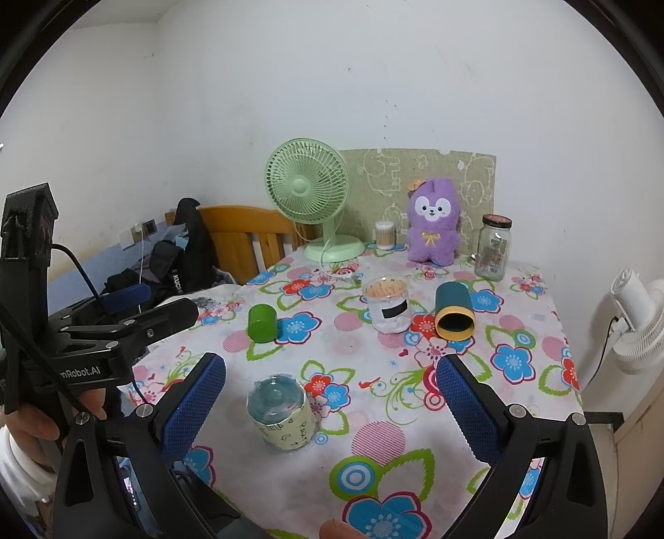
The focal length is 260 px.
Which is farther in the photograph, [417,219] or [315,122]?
[315,122]

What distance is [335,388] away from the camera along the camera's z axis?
0.322 meters

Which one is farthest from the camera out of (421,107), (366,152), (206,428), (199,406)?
(366,152)

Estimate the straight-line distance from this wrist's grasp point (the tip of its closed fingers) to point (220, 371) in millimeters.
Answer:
57

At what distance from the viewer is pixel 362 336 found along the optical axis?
409 mm

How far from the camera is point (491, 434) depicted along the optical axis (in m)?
0.060

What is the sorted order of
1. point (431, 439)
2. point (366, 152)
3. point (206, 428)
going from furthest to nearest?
point (366, 152), point (206, 428), point (431, 439)

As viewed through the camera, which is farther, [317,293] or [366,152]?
[366,152]

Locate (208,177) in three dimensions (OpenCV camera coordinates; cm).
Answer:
(-54.9, -47.9, 98.5)

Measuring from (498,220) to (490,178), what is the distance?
0.161 m

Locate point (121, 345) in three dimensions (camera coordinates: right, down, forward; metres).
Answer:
(-0.095, 0.028, 0.085)

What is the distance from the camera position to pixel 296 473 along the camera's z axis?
8.50 inches

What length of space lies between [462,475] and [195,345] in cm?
46.3

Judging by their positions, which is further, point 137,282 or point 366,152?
point 137,282

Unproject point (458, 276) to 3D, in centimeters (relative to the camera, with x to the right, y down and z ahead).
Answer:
(30.0, -1.6, 54.8)

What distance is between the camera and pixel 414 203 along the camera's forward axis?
0.604m

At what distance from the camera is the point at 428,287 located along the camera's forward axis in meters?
0.520

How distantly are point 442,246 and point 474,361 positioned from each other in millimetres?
332

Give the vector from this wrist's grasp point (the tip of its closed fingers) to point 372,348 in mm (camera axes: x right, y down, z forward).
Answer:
(63, 63, 252)

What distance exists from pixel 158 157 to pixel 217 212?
0.672 metres

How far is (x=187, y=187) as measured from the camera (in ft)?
3.558

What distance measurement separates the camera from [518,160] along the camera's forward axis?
46.3cm

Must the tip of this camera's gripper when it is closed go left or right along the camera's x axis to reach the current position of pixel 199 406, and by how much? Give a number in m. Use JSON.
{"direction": "left", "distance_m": 0.052}

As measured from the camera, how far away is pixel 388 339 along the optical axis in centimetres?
39.4

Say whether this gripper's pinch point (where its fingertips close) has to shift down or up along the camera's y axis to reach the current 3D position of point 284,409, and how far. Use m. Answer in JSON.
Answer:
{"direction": "down", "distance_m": 0.083}

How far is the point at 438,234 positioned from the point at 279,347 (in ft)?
1.457

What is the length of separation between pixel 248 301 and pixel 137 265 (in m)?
0.980
